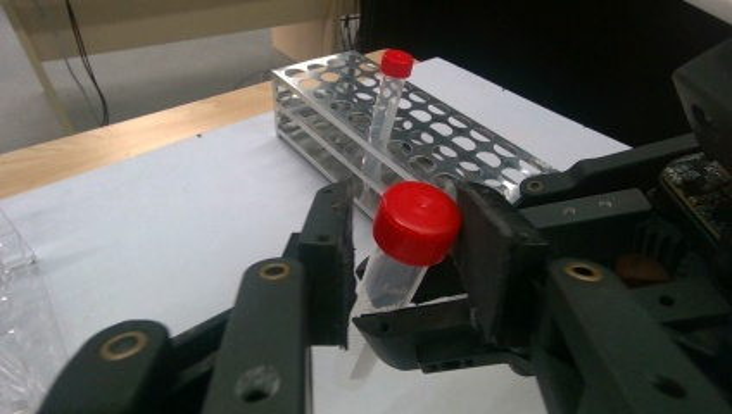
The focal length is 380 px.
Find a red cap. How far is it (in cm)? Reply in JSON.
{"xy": [418, 214], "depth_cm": 9.2}
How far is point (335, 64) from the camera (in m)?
0.367
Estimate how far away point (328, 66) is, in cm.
36.4
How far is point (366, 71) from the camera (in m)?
0.363
